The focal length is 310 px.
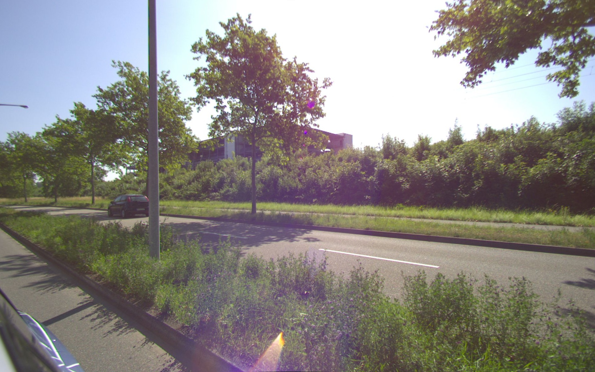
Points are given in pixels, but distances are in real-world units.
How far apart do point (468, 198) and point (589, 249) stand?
1328 cm

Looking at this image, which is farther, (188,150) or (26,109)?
(26,109)

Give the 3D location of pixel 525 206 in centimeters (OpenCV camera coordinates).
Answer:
(1300, 115, 1729)

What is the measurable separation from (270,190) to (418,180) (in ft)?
54.0

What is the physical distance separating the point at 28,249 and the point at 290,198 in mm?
22483

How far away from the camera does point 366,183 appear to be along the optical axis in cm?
2598

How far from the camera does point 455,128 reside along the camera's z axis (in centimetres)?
2733

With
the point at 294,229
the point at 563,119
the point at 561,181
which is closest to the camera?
the point at 294,229

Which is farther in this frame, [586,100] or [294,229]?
[586,100]

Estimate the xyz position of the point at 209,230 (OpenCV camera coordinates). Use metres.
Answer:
(-3.32, 1.78, 12.39)

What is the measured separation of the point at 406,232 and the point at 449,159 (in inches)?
602

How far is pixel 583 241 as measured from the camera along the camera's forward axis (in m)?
7.02

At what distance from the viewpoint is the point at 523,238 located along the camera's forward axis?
25.8 feet

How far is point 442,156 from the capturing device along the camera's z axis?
83.5ft

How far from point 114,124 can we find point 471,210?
27355 mm

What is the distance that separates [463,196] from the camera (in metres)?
19.5

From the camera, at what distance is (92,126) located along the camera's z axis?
79.7 ft

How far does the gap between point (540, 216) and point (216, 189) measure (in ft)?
112

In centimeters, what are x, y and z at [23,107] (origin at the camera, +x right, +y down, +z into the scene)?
(-2671, -743, 3062)

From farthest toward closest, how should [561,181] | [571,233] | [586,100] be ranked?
[586,100], [561,181], [571,233]

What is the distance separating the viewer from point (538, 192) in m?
17.2

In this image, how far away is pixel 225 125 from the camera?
19.2 metres

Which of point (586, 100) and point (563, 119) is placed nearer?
point (586, 100)
